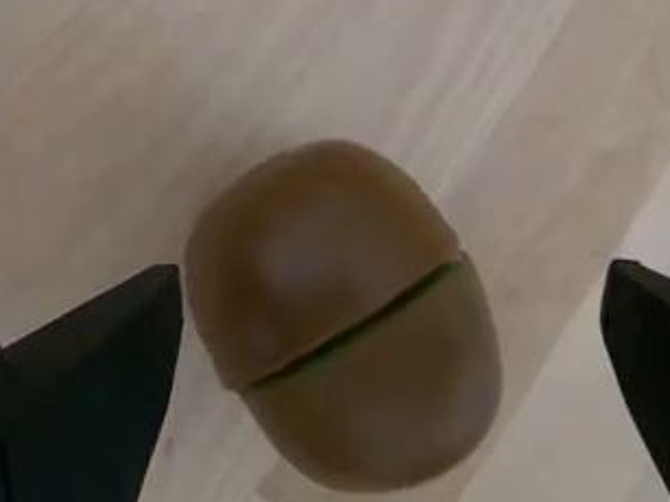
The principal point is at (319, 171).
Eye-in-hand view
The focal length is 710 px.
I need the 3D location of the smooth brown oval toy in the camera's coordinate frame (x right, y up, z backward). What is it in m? (0.003, -0.019, -0.114)
